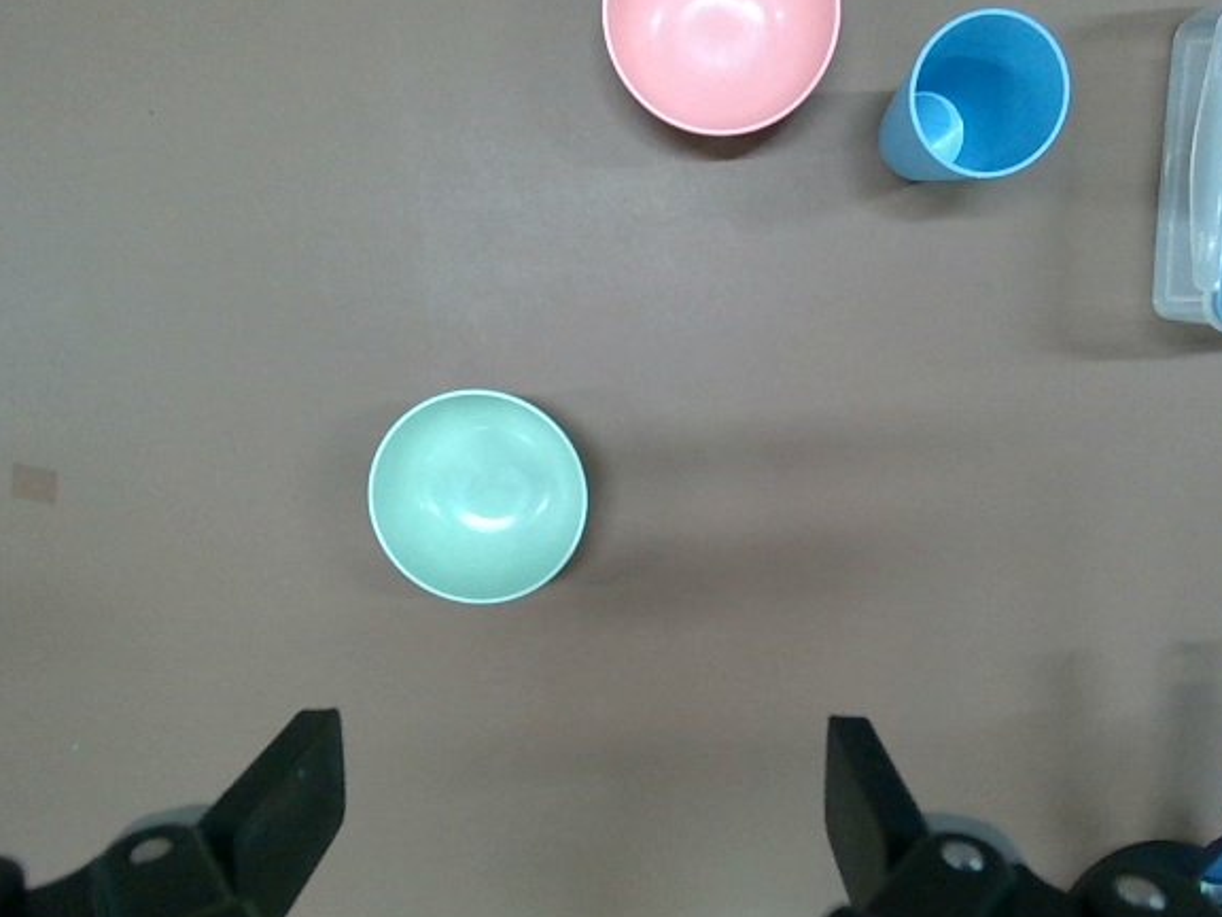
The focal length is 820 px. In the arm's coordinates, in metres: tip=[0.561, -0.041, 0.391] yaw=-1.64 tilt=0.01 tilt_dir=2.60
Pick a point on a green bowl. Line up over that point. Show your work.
Green bowl: at (478, 493)
Going straight down, the gripper lands at: (626, 451)
Error right in the image ≈ -0.099 m
Error up in the image ≈ -0.027 m
Image right, in the arm's axes = (cos(yaw), sin(yaw)) = (cos(-1.64), sin(-1.64)) = (-0.069, -0.998)
Image up, in the arm's axes = (-sin(yaw), cos(yaw)) = (0.998, -0.069)
Move = error right × image right + error up × image up = -0.099 × (-0.069, -0.998) + (-0.027) × (0.998, -0.069) = (-0.020, 0.101) m
New position = tip + move = (0.561, -0.041) + (-0.020, 0.101) = (0.541, 0.060) m
Distance to move = √((-0.020)² + 0.101²) = 0.103 m
Lined up before the move (within 0.02 m)? 0.103 ≥ 0.02, so no
